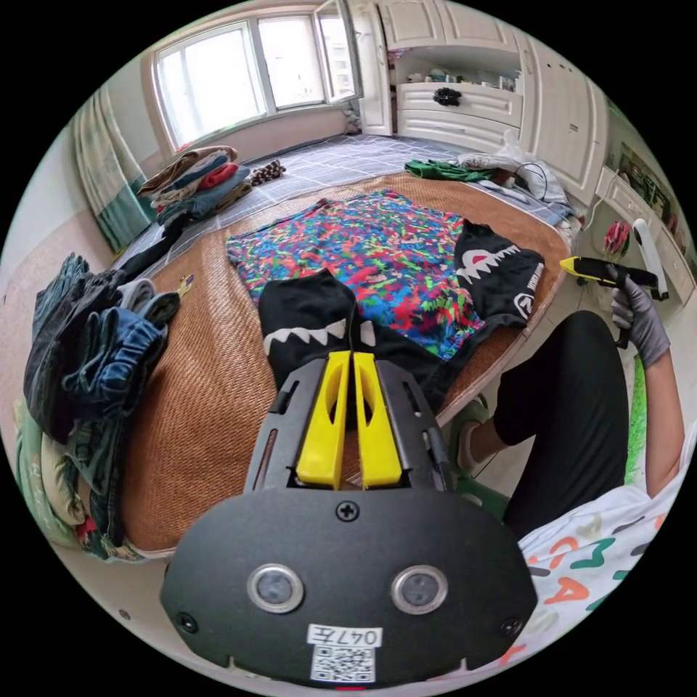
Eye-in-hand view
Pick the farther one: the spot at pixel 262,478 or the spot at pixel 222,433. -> The spot at pixel 222,433
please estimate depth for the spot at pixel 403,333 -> About 0.292 meters
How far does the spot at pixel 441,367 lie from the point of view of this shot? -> About 0.255 meters
